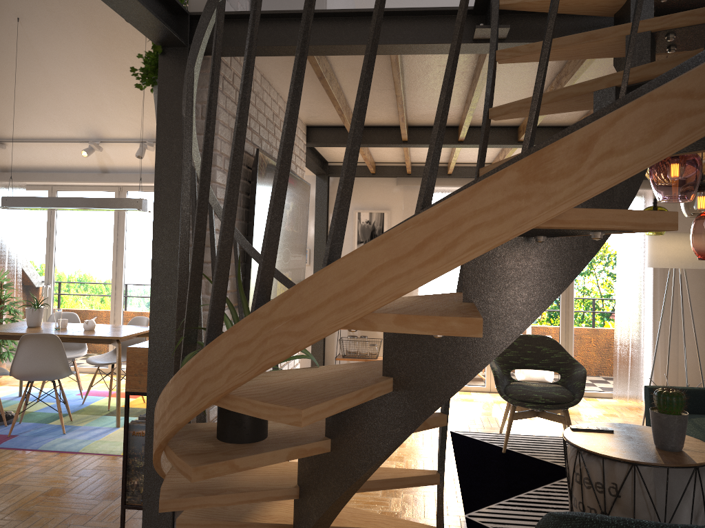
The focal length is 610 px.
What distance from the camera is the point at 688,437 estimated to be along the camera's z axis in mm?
3019

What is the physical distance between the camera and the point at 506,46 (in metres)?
2.53

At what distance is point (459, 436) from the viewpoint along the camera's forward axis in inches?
199

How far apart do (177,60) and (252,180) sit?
27.9 inches

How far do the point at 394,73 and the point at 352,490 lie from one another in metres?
1.98

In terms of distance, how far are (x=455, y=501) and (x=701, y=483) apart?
1.47 metres

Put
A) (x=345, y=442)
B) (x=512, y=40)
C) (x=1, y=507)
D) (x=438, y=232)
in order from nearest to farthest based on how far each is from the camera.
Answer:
(x=438, y=232) → (x=345, y=442) → (x=512, y=40) → (x=1, y=507)

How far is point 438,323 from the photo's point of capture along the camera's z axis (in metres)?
1.26

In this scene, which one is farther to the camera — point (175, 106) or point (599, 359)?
point (599, 359)

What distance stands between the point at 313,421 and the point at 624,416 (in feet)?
17.6

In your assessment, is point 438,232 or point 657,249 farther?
point 657,249

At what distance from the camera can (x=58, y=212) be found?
7.43 m

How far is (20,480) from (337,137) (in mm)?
3217

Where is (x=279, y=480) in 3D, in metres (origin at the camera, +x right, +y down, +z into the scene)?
(-0.26, 0.86, 2.17)

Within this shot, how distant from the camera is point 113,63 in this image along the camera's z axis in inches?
235

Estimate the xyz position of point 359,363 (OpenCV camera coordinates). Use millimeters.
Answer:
(21, 410, 1995)

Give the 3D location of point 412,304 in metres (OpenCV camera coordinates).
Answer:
(0.15, 0.17, 1.58)

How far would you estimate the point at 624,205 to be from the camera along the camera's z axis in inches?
71.4

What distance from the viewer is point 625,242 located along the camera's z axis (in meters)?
6.41

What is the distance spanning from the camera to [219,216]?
259 centimetres

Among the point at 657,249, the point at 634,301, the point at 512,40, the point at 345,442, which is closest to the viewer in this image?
the point at 345,442

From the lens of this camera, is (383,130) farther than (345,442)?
Yes

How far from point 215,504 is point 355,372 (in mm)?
695
